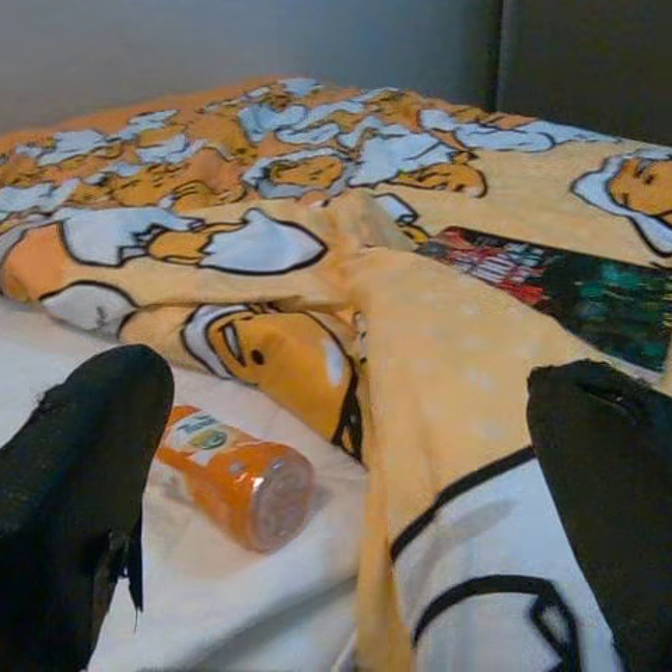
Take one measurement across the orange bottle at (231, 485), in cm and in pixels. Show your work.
Physical span ≈ 4.8 cm
Endpoints: (215, 526), (253, 436)
Apparent span = √((253 − 215)² + (526 − 436)²) = 98 px
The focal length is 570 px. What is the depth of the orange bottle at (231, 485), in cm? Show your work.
Depth = focal length × physical span / apparent span = 570 × 4.8 / 98 = 27.9 cm
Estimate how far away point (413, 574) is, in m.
0.260
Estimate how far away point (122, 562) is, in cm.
8.1
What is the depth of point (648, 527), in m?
0.069
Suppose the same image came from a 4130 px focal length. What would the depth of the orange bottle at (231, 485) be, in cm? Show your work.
Depth = focal length × physical span / apparent span = 4130 × 4.8 / 98 = 202.3 cm
